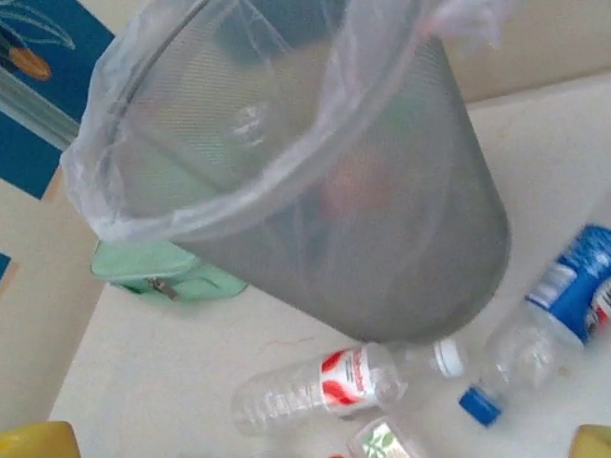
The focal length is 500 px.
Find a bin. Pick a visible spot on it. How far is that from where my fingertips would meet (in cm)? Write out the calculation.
Where the fingertips would meet: at (324, 447), depth ≈ 9.4 cm
Bin: at (408, 232), depth ≈ 31.9 cm
Forward = object depth - fingertip depth = 31.9 - 9.4 = 22.5 cm
Right of the fingertips ≈ 5.7 cm
Down from the fingertips ≈ -5.8 cm
Distance = sqrt(forward^2 + right^2 + down^2) = sqrt(22.5^2 + 5.7^2 + (-5.8)^2) = 23.9 cm
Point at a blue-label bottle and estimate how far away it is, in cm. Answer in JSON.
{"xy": [585, 283], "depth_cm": 35.3}
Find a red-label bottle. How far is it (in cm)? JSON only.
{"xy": [338, 384], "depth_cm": 42.5}
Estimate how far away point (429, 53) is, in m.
0.270
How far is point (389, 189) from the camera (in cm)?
28.6
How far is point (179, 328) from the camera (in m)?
0.680
